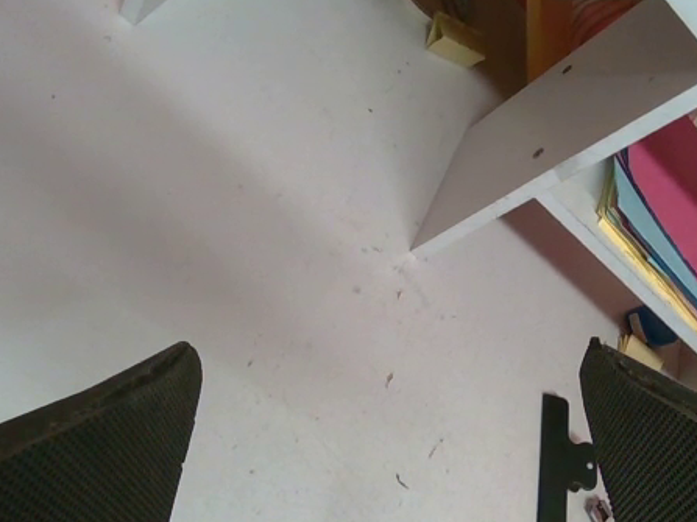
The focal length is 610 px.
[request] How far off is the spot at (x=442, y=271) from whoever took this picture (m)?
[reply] 0.462 m
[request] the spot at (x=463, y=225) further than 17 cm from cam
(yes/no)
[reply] Yes
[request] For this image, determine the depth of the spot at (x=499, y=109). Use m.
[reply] 0.496 m
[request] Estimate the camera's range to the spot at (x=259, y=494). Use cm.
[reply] 33.2 cm
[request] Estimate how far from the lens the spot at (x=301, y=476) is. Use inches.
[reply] 13.7 in
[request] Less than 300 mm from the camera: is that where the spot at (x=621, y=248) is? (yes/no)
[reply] No
